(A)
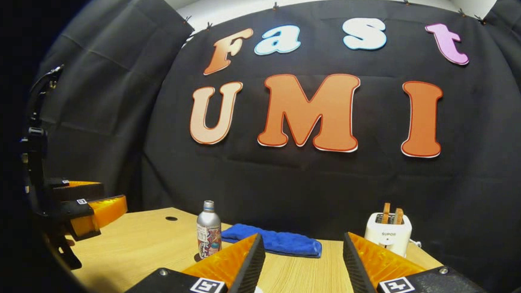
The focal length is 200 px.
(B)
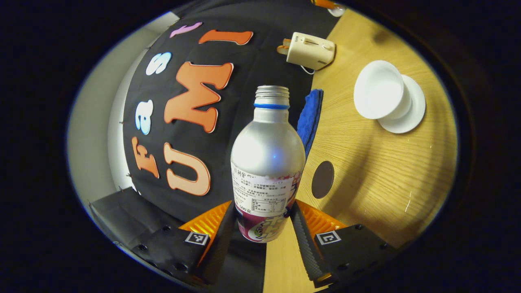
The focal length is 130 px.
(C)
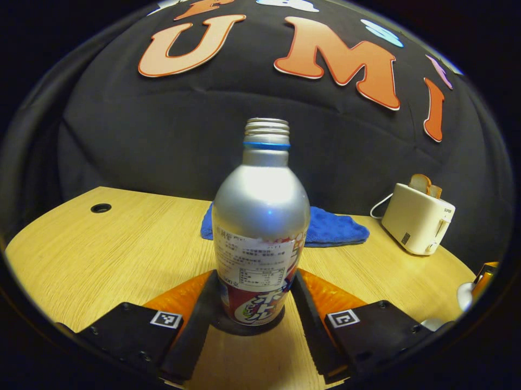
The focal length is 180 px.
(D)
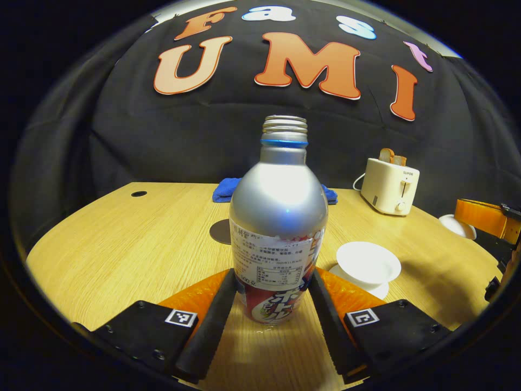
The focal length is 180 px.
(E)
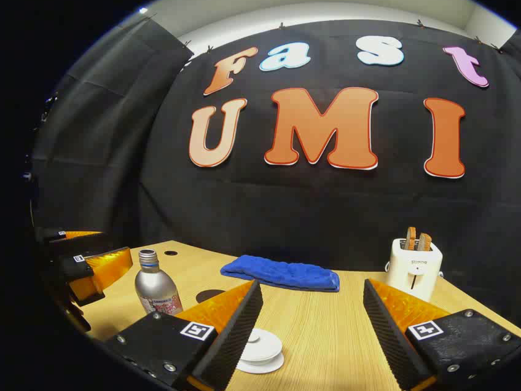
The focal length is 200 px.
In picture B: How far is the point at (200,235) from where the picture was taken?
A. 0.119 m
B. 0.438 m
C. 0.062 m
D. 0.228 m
C

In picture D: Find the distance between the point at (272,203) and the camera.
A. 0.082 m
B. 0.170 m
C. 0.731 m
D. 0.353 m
A

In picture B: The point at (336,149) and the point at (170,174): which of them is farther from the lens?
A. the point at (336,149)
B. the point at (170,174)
B

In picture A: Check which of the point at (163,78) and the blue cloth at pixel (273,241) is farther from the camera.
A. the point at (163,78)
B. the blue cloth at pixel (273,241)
A

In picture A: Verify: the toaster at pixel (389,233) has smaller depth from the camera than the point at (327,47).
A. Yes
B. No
A

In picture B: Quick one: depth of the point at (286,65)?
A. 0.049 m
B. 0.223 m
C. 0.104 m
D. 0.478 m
D

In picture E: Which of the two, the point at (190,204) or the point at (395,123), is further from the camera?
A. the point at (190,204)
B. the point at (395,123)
A

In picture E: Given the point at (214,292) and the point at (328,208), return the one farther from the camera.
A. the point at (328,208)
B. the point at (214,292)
A

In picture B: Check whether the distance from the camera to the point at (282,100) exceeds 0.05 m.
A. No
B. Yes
B

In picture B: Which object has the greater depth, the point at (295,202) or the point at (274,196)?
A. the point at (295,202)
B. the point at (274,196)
A

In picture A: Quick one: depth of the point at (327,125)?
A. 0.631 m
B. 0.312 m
A

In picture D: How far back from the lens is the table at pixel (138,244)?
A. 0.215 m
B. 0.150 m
A

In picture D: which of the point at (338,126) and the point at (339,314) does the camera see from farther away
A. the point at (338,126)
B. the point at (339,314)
A

